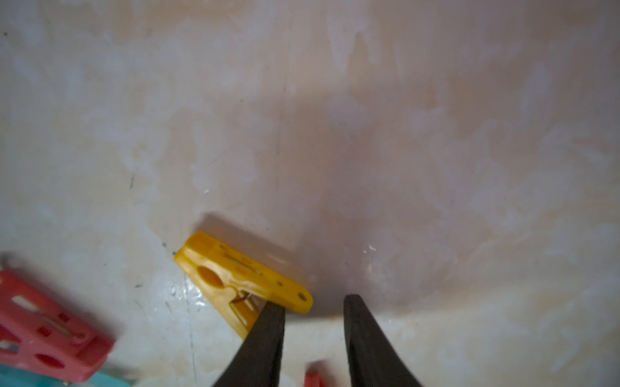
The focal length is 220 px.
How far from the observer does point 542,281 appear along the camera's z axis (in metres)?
0.103

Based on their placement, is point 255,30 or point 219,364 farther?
point 219,364

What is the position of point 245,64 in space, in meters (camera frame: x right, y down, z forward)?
(-0.024, -0.045, 0.081)

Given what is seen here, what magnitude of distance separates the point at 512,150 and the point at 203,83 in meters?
0.128

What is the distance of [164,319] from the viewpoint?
99mm

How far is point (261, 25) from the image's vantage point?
79 millimetres

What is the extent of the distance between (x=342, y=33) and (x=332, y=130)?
0.033 meters

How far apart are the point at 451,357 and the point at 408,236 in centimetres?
6.6

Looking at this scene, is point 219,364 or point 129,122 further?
point 219,364

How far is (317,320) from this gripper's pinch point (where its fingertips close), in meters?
0.010

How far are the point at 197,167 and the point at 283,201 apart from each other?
0.120ft

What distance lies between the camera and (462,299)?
0.103 m

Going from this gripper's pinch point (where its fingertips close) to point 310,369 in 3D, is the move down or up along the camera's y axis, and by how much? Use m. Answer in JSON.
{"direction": "down", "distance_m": 0.031}

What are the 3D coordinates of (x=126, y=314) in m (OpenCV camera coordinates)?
(-0.083, 0.052, 0.098)

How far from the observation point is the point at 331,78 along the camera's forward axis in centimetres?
8.3

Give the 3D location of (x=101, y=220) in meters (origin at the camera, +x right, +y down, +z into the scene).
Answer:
(-0.087, 0.011, 0.090)

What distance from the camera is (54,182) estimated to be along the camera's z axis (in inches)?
3.41

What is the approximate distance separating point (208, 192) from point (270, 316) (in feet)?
0.170

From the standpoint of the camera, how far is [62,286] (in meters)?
0.095

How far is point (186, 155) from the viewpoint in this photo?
8.7 cm

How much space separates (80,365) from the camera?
0.089 meters

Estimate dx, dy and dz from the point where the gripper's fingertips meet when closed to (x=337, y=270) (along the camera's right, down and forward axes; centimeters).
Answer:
(0.7, -1.8, 0.4)

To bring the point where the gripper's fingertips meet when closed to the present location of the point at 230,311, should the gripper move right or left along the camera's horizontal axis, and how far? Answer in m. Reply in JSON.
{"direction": "left", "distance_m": 0.037}

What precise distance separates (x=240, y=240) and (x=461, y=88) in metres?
0.107
